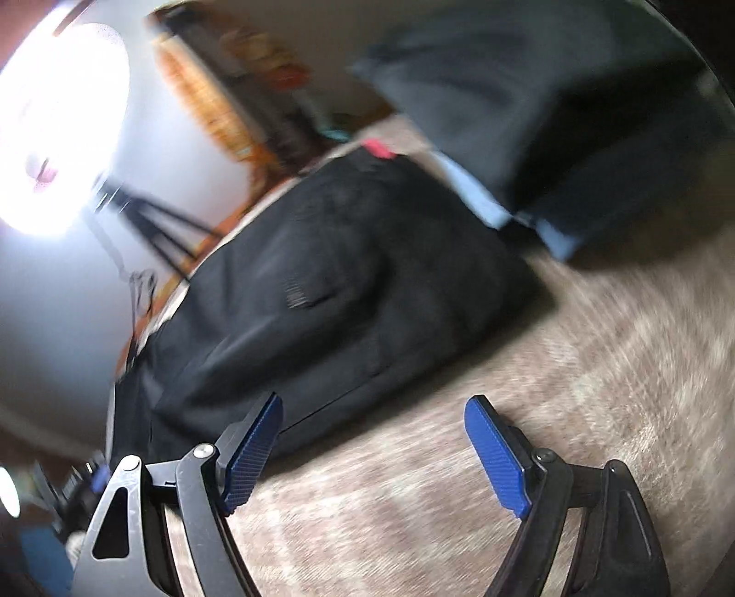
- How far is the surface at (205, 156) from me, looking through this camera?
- I'd estimate 28.5 centimeters.
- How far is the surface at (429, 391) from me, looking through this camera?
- I'd estimate 12.4 centimeters.
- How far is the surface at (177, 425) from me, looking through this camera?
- I'd estimate 18.4 centimeters.
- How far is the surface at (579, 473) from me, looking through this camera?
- I'd estimate 5.5 centimeters.
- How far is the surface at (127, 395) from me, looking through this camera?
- I'd estimate 31.3 centimeters.
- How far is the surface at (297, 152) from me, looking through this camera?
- I'd estimate 28.2 centimeters.
